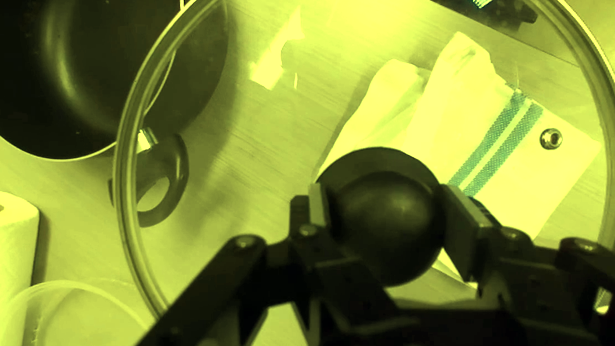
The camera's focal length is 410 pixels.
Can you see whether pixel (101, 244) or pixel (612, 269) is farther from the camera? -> Pixel (101, 244).
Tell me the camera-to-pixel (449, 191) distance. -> About 16.0 centimetres.
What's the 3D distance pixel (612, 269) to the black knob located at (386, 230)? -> About 6.8 centimetres.
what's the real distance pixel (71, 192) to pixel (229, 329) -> About 46.6 centimetres.
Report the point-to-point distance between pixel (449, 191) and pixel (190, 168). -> About 32.6 centimetres.
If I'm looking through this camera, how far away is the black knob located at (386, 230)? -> About 15.3 centimetres.
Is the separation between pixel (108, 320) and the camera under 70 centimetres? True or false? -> True.
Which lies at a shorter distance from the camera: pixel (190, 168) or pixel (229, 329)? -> Pixel (229, 329).
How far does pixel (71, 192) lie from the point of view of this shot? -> About 48.0 centimetres.
